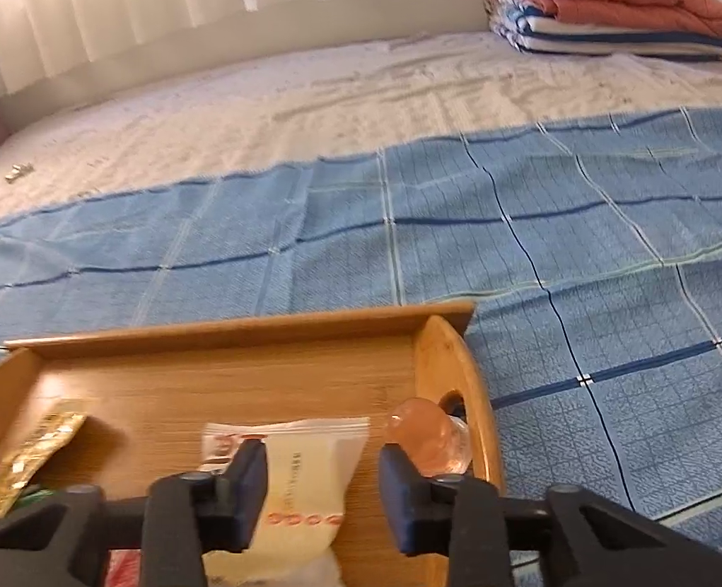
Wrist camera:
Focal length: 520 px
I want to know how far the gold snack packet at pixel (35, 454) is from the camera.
Depth: 27.6 cm.
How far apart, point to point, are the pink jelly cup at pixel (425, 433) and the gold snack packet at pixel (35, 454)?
~24.0 cm
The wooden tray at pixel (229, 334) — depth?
35.4 cm or so.
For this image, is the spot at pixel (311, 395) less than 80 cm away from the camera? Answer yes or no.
yes
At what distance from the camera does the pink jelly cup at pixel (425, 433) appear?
It's 25.6 cm away.
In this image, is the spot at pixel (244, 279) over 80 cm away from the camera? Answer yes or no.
no
